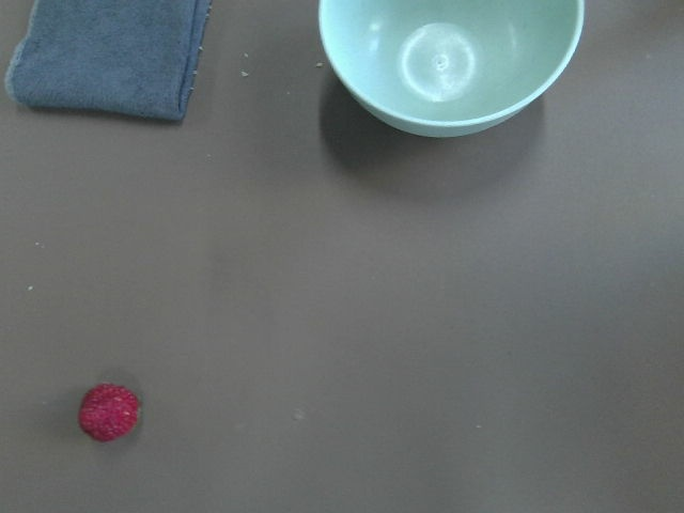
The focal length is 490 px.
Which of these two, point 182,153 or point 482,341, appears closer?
point 482,341

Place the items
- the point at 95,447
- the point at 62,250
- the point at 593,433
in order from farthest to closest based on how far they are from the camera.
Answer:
the point at 62,250
the point at 95,447
the point at 593,433

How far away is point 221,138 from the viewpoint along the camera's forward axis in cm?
31.8

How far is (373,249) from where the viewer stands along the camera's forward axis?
0.294 meters

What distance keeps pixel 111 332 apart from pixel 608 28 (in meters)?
0.357

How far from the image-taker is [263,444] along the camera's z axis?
282 mm

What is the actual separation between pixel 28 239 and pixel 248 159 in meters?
0.154

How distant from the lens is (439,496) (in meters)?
0.266

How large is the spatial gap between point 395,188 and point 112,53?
0.683 ft

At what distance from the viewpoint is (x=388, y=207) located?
29.7cm

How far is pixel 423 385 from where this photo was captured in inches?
10.91

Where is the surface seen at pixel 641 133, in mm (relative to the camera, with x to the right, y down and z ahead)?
(174, -71, 287)

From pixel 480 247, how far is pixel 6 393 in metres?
0.303

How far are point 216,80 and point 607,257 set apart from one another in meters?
0.263

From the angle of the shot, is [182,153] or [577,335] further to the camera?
[182,153]

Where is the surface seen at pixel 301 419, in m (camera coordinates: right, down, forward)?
(-0.024, 0.094, 0.282)

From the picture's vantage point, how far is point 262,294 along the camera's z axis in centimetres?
29.7

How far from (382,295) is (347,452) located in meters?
0.090

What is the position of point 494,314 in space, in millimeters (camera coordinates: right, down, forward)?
(85, 34, 279)

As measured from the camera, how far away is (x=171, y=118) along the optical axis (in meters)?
0.318

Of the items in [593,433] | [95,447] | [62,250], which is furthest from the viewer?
[62,250]

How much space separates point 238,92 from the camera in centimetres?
32.2
